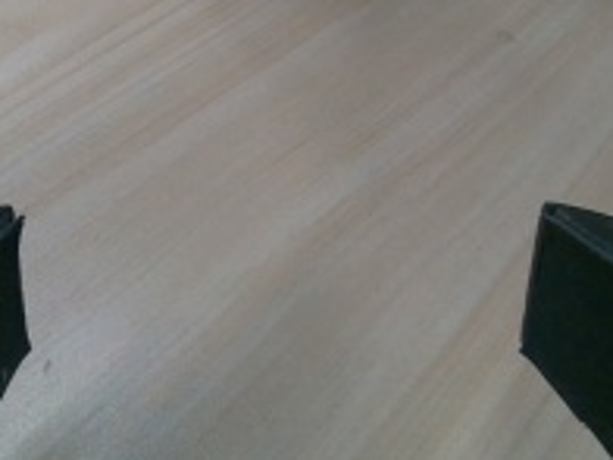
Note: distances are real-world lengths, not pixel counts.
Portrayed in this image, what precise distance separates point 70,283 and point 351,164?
0.257ft

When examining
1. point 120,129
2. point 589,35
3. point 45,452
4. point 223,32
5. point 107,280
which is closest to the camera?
point 45,452

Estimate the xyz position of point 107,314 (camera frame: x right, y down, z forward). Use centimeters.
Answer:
(-4.1, 1.8, 13.7)

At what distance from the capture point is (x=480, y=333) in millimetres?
160

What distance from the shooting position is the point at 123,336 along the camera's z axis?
136mm

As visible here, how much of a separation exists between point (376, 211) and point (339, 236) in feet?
0.044

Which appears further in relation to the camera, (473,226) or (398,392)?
(473,226)

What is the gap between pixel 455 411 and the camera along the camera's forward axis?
0.148 metres

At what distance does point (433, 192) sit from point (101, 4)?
107 mm

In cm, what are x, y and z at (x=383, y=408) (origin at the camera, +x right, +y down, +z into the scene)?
(1.5, 3.6, 14.3)

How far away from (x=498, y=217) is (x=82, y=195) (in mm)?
105

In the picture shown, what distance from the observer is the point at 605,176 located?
0.202 meters

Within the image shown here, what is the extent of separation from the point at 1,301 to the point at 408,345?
93 mm

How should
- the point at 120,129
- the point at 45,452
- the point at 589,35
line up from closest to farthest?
the point at 45,452 < the point at 120,129 < the point at 589,35

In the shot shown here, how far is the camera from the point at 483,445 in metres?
0.145

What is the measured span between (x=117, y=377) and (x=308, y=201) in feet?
0.209

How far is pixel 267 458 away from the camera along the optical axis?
0.131 metres

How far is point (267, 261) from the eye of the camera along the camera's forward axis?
0.155m

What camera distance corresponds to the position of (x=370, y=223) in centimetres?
16.9

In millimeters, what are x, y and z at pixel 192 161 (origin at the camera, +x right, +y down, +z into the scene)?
(-28, -17, 165)

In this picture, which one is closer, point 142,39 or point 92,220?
point 92,220

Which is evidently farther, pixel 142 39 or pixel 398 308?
pixel 142 39

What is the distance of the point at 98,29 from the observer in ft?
0.597
